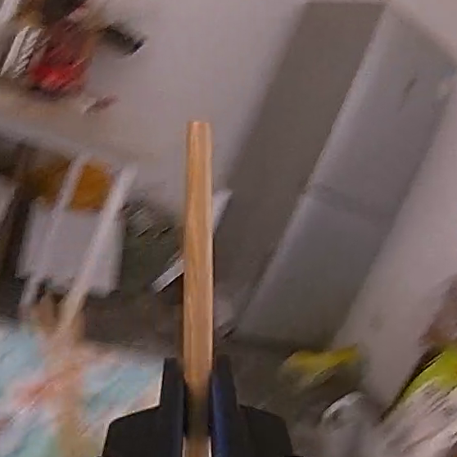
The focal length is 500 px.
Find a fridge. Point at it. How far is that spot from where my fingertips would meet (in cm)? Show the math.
Where the fingertips would meet: pixel (186, 385), depth ≈ 13.1 cm
Fridge: pixel (344, 129), depth ≈ 192.6 cm
Forward = object depth - fingertip depth = 192.6 - 13.1 = 179.5 cm
Right of the fingertips ≈ 63.4 cm
Down from the fingertips ≈ -53.9 cm
Distance = √(forward² + right² + down²) = √(179.5² + 63.4² + (-53.9)²) = 197.9 cm
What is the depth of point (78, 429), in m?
0.476
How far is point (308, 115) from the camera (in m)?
2.049
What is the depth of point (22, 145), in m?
1.668
